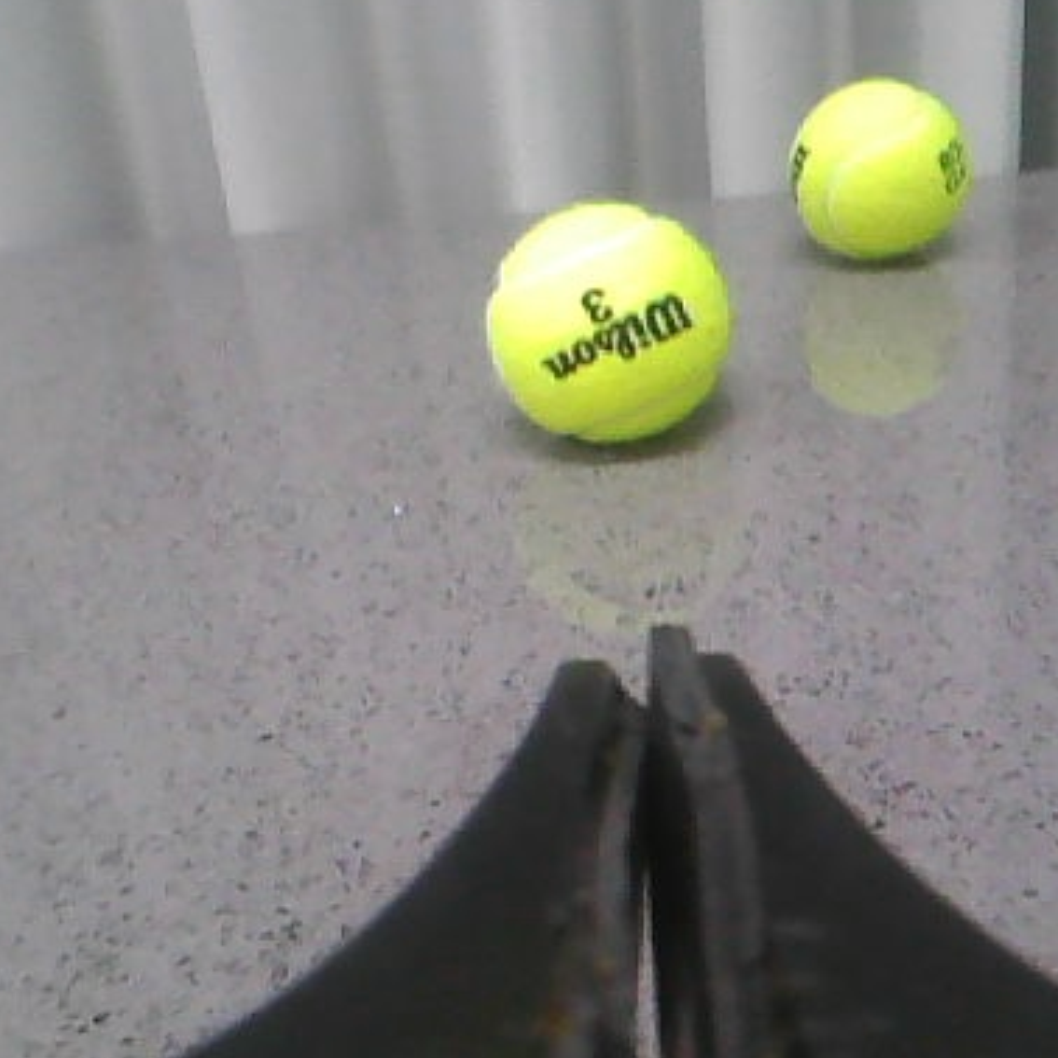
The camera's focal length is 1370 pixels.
Find the true width of the yellow-green Wilson ball.
A: 0.039 meters
B: 0.066 meters
=> B
Compute the depth of the yellow-green Wilson ball in camera coordinates.
A: 0.050 meters
B: 0.187 meters
C: 0.361 meters
D: 0.097 meters
=> C
